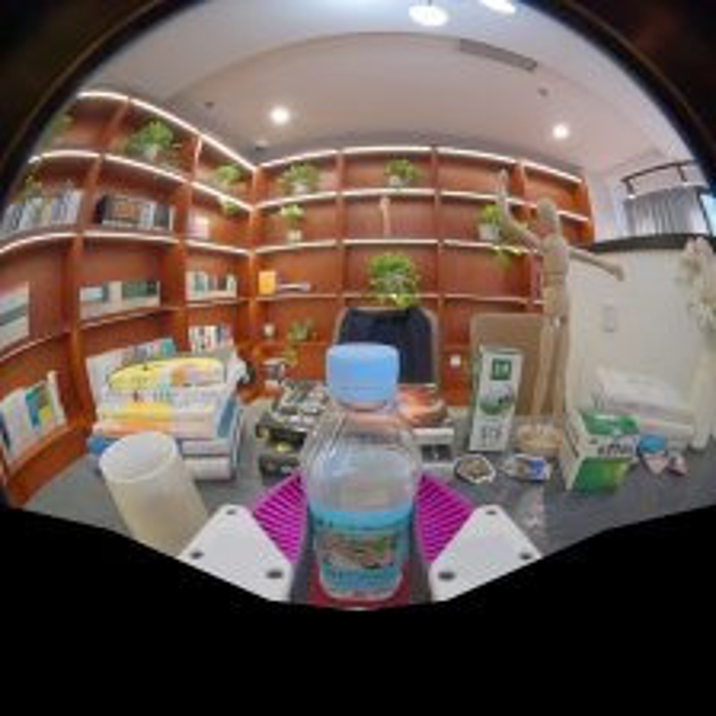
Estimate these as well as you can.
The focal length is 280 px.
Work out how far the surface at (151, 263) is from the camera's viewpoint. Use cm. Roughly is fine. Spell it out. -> one hundred thirty-seven centimetres
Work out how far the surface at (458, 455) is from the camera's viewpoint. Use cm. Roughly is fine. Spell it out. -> thirty-three centimetres
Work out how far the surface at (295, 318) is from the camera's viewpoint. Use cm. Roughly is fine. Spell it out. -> two hundred fifty-three centimetres
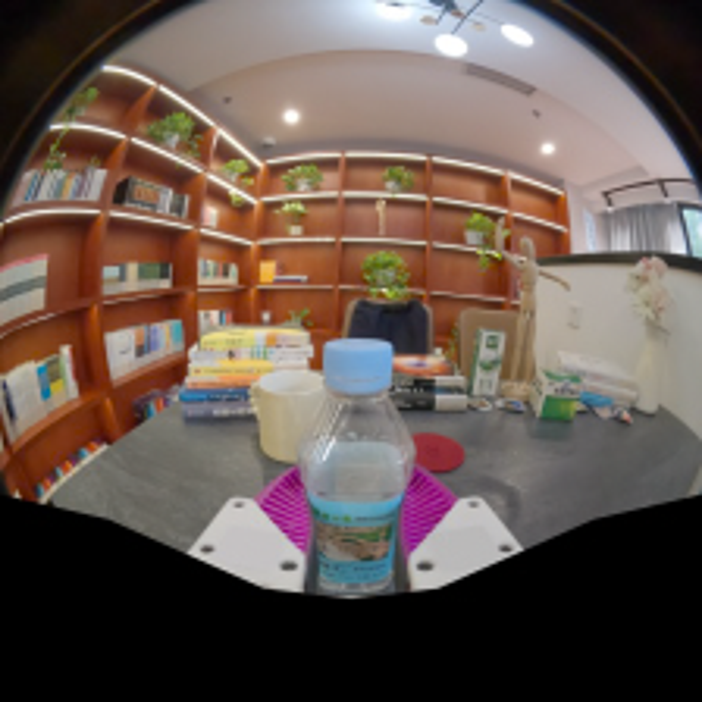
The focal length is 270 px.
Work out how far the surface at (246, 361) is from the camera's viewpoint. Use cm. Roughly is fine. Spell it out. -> forty-four centimetres
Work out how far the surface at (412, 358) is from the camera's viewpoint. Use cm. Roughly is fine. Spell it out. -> fifty-seven centimetres
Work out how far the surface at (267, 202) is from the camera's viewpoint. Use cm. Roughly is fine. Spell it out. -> two hundred twenty-nine centimetres
